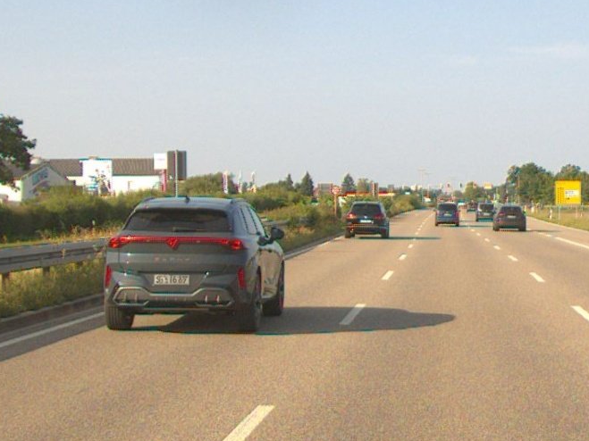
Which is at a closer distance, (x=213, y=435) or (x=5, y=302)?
(x=213, y=435)

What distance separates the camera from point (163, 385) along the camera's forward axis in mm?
12467

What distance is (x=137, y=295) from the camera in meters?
16.2

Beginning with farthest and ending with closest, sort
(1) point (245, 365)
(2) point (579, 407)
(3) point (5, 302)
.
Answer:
(3) point (5, 302) → (1) point (245, 365) → (2) point (579, 407)

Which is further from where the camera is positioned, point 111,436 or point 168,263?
point 168,263

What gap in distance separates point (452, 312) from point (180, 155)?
2695 centimetres

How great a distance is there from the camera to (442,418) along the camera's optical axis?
1038cm

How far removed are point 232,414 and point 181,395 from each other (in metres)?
1.09

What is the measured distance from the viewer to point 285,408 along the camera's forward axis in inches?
437

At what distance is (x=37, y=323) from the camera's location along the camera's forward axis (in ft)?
61.6

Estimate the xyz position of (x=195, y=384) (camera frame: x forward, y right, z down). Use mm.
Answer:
(12530, -832, 1335)

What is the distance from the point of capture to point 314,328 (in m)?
18.0

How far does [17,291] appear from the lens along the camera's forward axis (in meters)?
19.8

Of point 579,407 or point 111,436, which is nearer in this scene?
point 111,436

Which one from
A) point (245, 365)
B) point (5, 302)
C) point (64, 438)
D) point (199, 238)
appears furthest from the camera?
point (5, 302)

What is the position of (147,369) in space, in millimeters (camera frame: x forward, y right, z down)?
(13691, -1346, 1320)

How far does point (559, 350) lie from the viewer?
15.3 m

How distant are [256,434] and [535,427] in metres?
1.93

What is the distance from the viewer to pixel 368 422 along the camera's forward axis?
405 inches

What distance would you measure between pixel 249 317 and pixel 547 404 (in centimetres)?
648

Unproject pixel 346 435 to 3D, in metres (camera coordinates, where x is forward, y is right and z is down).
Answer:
(9.73, 0.35, 1.38)

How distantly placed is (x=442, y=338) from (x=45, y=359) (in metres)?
4.58

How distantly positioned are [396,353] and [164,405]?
4397 millimetres
